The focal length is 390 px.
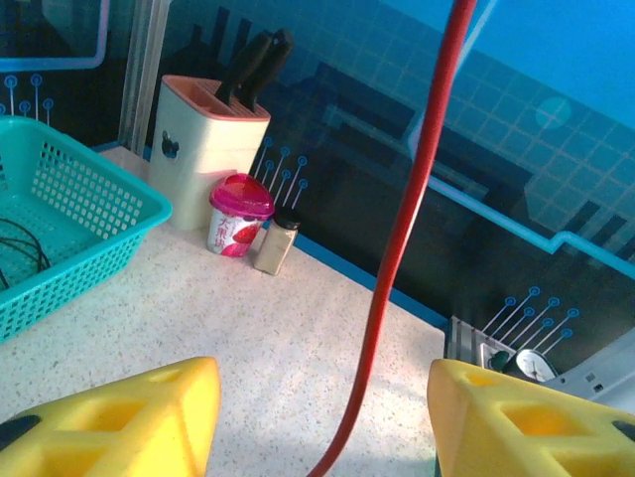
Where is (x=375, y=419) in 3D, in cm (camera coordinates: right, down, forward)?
(7.3, 22.8, 48.3)

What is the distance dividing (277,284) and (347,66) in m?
0.36

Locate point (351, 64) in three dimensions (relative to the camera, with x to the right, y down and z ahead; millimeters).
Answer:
(54, -273, 606)

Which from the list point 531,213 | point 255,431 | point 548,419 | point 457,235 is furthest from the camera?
point 457,235

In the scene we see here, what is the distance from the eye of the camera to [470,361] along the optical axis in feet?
2.12

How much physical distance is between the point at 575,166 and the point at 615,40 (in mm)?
166

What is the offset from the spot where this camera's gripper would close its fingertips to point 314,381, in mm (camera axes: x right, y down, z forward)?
(-6, 148, 399)

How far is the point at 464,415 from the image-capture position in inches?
2.83

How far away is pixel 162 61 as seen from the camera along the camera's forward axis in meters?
0.71

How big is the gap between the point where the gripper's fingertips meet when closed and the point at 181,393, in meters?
0.03

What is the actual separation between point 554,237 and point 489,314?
18.2 centimetres

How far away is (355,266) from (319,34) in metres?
0.41

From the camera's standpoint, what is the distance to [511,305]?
0.69 meters

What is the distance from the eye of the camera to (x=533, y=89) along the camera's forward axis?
543 mm

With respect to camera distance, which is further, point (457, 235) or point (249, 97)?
point (457, 235)

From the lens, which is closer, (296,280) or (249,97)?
(249,97)

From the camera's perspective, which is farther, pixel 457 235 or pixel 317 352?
pixel 457 235

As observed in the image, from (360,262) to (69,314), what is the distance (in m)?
0.49

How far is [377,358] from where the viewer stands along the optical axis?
1.870 ft

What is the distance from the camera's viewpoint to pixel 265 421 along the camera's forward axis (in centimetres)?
42.4

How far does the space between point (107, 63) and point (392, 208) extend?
0.55m

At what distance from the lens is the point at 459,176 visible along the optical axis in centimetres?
62.6

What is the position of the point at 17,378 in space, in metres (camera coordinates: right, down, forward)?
(-0.283, 0.132, 0.361)

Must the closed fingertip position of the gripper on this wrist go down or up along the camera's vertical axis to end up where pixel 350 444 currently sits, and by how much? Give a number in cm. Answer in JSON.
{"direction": "down", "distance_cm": 20.3}

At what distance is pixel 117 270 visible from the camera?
489 millimetres

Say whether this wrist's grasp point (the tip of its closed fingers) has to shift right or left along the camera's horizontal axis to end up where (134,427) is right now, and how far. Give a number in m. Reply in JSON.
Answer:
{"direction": "left", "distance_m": 0.031}

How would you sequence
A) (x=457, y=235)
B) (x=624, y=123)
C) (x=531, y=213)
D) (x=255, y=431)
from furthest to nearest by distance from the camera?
(x=457, y=235), (x=531, y=213), (x=624, y=123), (x=255, y=431)
